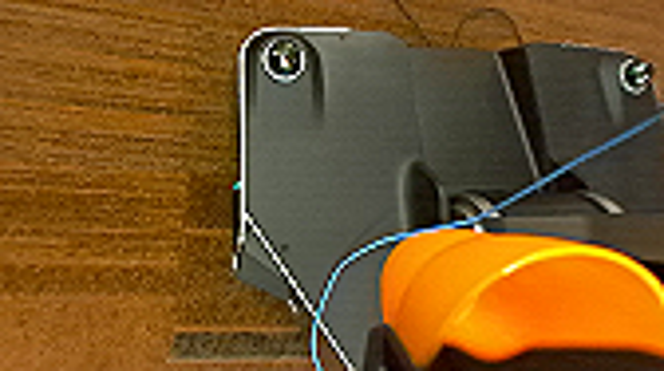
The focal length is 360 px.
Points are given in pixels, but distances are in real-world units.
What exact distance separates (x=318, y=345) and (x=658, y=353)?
11.92 inches

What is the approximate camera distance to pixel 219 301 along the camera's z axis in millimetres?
677

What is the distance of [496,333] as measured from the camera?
0.580ft

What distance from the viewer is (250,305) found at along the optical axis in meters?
0.688

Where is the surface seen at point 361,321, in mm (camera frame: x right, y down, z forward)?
(32, 146, 385)

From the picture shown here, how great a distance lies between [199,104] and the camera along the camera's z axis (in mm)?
695

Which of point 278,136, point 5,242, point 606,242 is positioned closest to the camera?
point 606,242

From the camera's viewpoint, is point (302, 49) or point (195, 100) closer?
point (302, 49)

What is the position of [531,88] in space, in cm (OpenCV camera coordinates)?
(30.0, -14.6, 53.8)

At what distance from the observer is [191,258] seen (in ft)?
2.219

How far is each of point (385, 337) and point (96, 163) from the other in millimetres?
704

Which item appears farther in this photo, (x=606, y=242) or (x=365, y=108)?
(x=365, y=108)

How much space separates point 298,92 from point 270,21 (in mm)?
379

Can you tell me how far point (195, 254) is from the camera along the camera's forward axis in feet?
2.224

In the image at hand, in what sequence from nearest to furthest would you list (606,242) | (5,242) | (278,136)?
(606,242) → (278,136) → (5,242)

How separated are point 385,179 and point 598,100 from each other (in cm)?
38.1

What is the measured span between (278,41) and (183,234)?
0.414 metres

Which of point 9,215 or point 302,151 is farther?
point 9,215

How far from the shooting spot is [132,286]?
0.647 meters

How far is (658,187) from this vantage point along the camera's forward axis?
1.759 ft

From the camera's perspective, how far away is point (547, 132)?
0.523m

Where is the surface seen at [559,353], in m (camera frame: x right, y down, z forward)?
(0.095, 0.070, 0.149)
